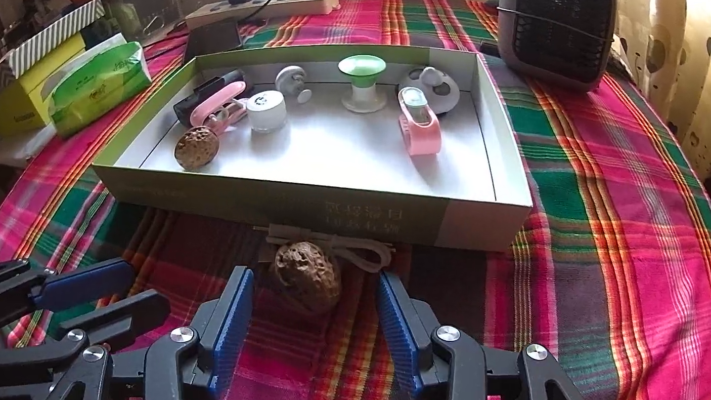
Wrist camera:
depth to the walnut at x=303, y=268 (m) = 0.112
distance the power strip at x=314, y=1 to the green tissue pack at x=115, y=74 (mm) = 280
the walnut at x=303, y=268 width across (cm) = 2.2
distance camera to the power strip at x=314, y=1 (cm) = 37.5
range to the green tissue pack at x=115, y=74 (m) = 0.278
